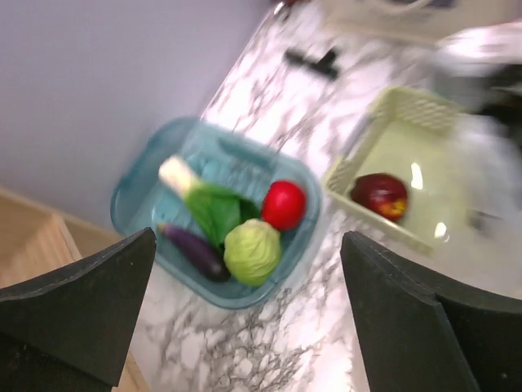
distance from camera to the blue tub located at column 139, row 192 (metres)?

Estimated at 0.635 m.

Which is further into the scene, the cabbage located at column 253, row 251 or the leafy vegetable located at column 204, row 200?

That would be the leafy vegetable.

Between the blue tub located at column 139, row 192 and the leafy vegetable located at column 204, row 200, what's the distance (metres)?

Best guess: 0.176 m.

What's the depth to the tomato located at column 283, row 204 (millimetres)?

489 mm, roughly.

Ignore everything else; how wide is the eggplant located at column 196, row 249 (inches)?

1.7 in wide.

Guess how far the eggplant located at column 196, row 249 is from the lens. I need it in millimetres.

That's 533 mm.

